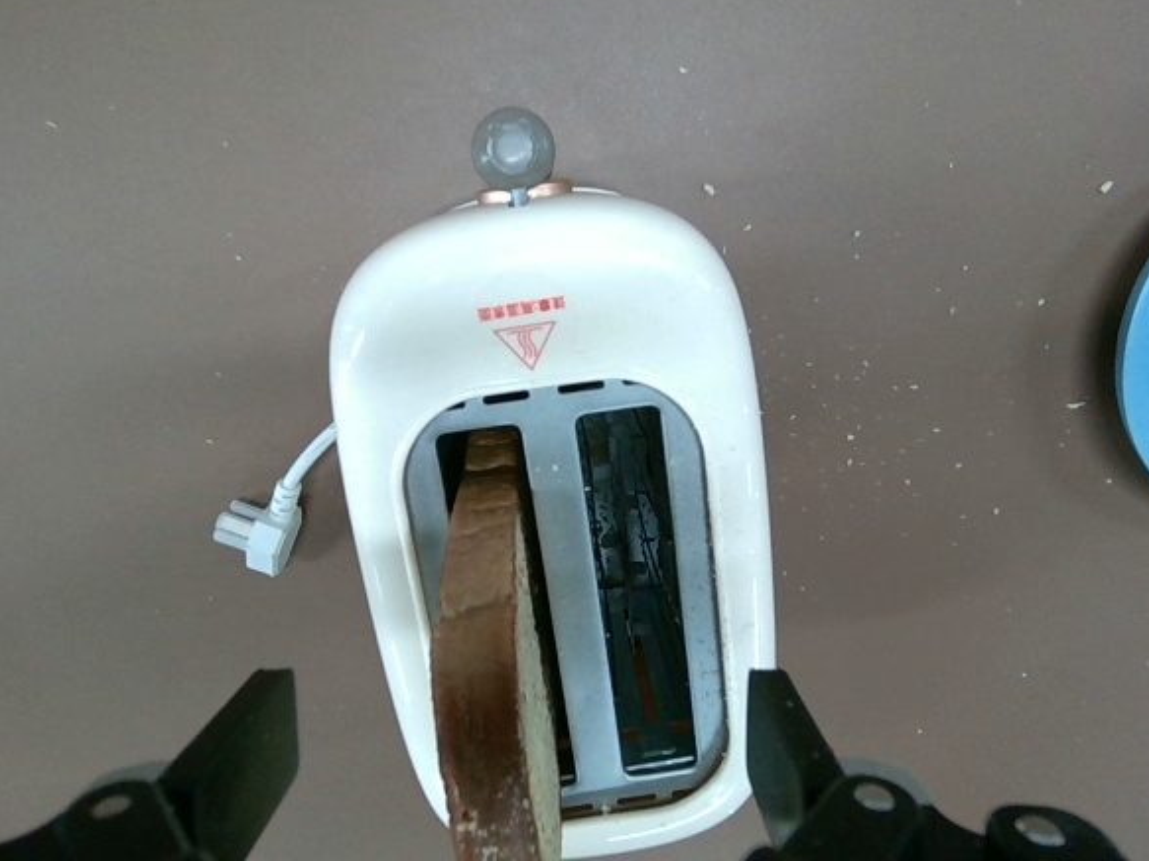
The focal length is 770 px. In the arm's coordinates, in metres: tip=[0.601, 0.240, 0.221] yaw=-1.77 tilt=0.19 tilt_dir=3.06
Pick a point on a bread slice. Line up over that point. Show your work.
Bread slice: at (497, 655)
Where the gripper would land: (526, 638)
Error right in the picture ≈ -0.006 m
Error up in the picture ≈ 0.000 m
Picture right, in the arm's axes = (cos(yaw), sin(yaw)) = (cos(-1.77), sin(-1.77)) = (-0.198, -0.980)
Picture up, in the arm's axes = (-sin(yaw), cos(yaw)) = (0.980, -0.198)
Move = error right * picture right + error up * picture up = -0.006 * (-0.198, -0.980) + 0.000 * (0.980, -0.198) = (0.001, 0.006) m
Goal = tip + move = (0.601, 0.240) + (0.001, 0.006) = (0.602, 0.246) m
Distance to move = sqrt(0.001^2 + 0.006^2) = 0.006 m
Lined up before the move (within 0.02 m)? 0.006 < 0.02, so yes
